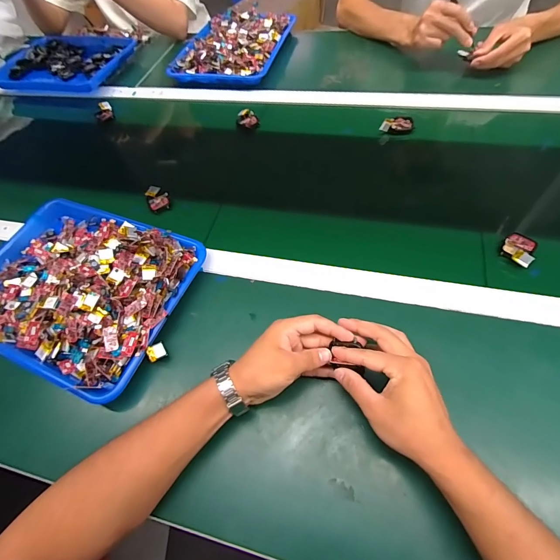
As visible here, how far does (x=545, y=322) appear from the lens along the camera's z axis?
40.2 centimetres

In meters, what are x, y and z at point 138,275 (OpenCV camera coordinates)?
(-0.195, -0.006, 0.454)

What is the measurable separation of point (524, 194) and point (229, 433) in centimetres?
103.7

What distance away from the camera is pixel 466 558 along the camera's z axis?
294 mm

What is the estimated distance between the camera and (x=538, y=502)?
31.0 cm

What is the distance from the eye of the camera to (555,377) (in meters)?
0.374

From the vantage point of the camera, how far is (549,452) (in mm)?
332

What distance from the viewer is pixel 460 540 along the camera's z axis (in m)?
0.301

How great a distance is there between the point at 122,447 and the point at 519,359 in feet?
1.439

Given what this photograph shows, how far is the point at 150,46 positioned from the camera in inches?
35.50

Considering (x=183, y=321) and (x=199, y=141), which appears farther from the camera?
(x=199, y=141)

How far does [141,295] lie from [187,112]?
3.048 feet

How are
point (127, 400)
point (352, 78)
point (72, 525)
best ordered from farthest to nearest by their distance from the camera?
point (352, 78), point (127, 400), point (72, 525)

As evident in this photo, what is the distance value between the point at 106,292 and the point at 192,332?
0.403ft

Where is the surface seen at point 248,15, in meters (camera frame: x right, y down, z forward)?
(-0.079, -0.666, 0.830)

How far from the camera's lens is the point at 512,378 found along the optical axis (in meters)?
0.367

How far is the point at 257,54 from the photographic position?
0.743 metres

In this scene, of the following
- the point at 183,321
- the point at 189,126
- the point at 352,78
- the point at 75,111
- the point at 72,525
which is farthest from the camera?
the point at 189,126

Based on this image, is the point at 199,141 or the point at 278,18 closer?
the point at 278,18

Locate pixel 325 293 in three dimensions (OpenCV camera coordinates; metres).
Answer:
(0.063, 0.019, 0.453)

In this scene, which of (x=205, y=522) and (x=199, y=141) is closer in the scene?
(x=205, y=522)

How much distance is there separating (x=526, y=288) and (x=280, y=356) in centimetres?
35.3

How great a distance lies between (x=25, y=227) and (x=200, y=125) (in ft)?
2.733
